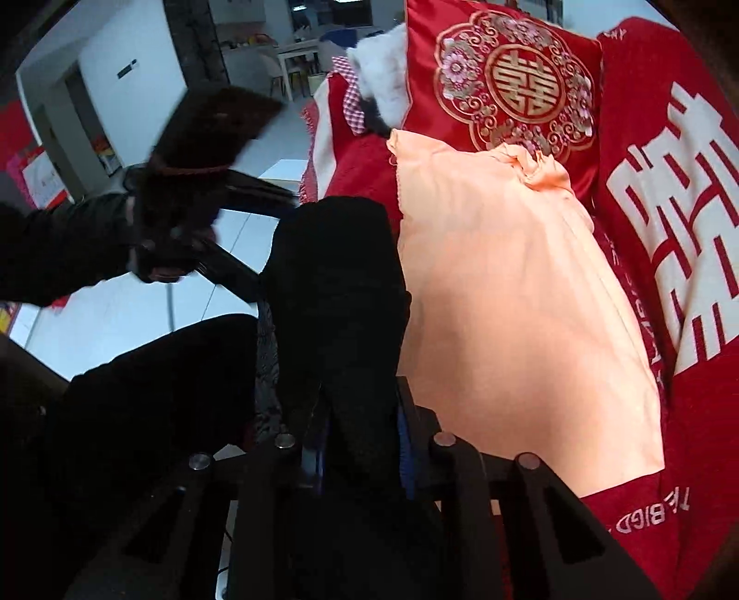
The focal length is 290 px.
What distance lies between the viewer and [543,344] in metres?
0.24

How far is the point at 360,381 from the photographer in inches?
4.52

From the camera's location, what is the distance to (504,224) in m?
0.32

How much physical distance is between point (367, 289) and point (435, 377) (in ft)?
0.44

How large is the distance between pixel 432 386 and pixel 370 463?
151 mm

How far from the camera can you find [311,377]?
11.7 centimetres

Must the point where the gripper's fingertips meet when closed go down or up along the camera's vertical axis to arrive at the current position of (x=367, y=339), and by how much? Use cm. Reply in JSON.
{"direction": "up", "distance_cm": 2.5}

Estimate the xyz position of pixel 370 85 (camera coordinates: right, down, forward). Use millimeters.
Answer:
(13, -429, 404)

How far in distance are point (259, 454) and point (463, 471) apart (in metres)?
0.06

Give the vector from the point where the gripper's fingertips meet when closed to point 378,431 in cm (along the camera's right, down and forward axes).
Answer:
(0.5, 0.8, -2.7)

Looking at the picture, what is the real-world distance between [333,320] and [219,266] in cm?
7.3

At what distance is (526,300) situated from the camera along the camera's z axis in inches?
10.55

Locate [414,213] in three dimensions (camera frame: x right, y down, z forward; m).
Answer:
(0.064, -0.127, 0.337)

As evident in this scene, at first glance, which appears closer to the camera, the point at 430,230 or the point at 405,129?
the point at 430,230

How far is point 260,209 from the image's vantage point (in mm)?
213

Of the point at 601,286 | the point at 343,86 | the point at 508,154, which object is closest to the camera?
the point at 601,286

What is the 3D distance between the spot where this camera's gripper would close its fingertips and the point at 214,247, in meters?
0.11

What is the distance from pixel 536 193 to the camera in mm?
352

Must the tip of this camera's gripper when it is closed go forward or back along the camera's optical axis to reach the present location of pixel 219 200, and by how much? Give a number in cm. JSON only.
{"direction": "forward", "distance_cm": 3.6}

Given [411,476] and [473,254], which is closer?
[411,476]

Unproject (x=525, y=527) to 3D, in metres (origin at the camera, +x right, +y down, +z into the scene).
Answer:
(0.041, 0.054, 0.048)

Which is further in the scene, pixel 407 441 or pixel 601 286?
pixel 601 286

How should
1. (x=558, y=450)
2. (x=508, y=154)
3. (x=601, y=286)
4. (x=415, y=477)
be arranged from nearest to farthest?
(x=415, y=477), (x=558, y=450), (x=601, y=286), (x=508, y=154)

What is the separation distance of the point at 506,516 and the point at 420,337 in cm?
20.2

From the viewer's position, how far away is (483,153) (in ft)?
1.27

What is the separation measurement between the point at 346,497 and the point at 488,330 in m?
0.22

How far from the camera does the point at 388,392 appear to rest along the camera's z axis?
113 mm
